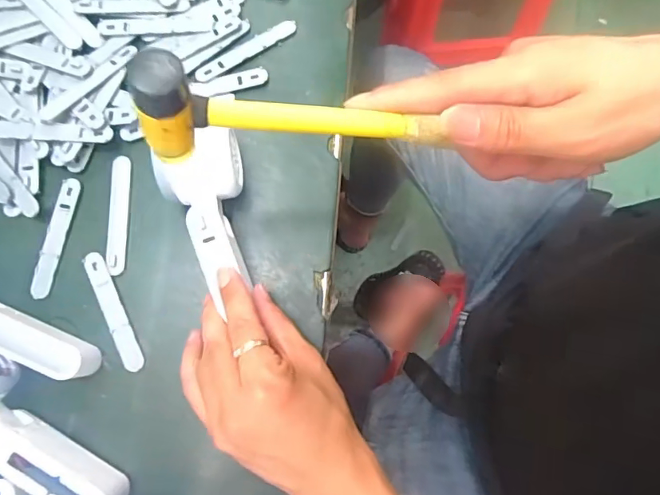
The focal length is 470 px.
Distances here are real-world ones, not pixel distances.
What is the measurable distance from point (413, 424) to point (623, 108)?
1.180 ft

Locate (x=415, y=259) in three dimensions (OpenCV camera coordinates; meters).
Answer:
(0.166, 0.023, 0.922)

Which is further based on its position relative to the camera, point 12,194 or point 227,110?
point 12,194

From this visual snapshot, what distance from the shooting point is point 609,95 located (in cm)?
21.6

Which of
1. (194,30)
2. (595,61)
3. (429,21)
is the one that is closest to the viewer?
(595,61)

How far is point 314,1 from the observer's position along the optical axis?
40.3 centimetres

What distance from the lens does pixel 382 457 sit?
1.569 ft

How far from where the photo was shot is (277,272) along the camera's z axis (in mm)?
360

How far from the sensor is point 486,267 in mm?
523

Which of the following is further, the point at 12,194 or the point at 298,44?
the point at 298,44

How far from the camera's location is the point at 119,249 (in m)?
0.365

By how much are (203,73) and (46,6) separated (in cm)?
14.5

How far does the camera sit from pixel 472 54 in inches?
40.46

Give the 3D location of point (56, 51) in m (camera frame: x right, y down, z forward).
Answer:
(-0.225, -0.161, 0.389)

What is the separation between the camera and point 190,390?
0.309 metres

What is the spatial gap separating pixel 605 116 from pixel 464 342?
0.310 meters

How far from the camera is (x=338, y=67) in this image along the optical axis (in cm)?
40.5

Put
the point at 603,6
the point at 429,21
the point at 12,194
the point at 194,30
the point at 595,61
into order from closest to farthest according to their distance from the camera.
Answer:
1. the point at 595,61
2. the point at 12,194
3. the point at 194,30
4. the point at 429,21
5. the point at 603,6

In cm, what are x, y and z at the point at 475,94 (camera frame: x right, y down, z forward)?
(7.0, -7.3, 22.7)

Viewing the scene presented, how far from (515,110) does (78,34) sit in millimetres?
361

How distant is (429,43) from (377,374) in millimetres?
718

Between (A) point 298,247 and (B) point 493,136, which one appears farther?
(A) point 298,247

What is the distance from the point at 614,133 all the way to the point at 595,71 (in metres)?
0.030
